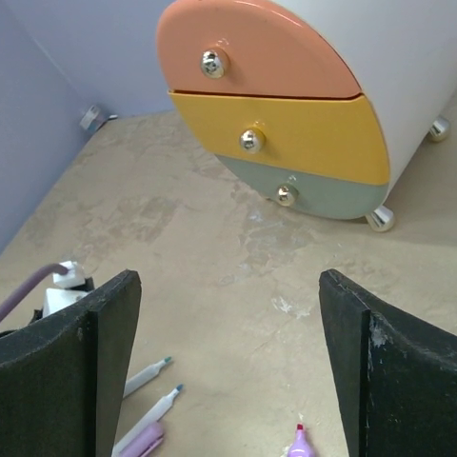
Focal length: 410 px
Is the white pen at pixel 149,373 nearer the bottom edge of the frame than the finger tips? Yes
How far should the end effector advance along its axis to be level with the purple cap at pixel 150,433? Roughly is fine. 1 cm
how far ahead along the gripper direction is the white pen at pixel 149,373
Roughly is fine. 7 cm
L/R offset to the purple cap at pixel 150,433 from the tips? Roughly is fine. 7 cm left
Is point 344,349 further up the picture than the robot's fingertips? No
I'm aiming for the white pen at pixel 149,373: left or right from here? Left
